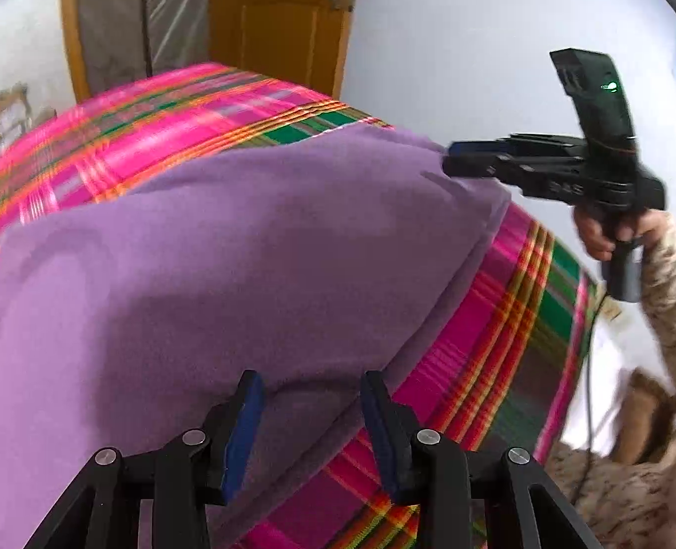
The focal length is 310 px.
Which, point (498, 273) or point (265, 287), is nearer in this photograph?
point (265, 287)

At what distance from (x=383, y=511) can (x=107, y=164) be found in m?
0.347

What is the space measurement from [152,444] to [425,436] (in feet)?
0.349

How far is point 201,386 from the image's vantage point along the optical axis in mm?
116

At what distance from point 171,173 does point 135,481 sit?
0.185 metres

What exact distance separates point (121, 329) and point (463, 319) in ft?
0.611

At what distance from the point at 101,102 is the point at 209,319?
0.520 m

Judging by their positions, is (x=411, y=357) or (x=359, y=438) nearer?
(x=359, y=438)

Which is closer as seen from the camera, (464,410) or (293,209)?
(464,410)

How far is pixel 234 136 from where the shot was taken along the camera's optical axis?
0.270m

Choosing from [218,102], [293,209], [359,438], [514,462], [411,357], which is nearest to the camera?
[514,462]

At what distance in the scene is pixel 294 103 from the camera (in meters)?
0.340

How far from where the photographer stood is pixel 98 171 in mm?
217

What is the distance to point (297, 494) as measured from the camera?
101mm

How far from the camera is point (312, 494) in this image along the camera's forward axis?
0.334 ft

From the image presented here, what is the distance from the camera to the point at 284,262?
165mm

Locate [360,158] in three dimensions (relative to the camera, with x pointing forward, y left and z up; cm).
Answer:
(23.8, -1.9, 9.5)

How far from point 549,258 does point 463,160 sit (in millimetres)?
121

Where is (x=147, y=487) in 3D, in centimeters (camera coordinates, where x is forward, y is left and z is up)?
(5.4, 4.9, -5.5)

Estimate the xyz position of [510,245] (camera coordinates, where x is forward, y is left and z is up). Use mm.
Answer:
(226, -143, 26)

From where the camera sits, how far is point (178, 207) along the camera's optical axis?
16.6 centimetres

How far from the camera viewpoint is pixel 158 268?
0.471 ft

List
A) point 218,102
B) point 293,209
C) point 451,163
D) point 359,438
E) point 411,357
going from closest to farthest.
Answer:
1. point 359,438
2. point 411,357
3. point 293,209
4. point 451,163
5. point 218,102
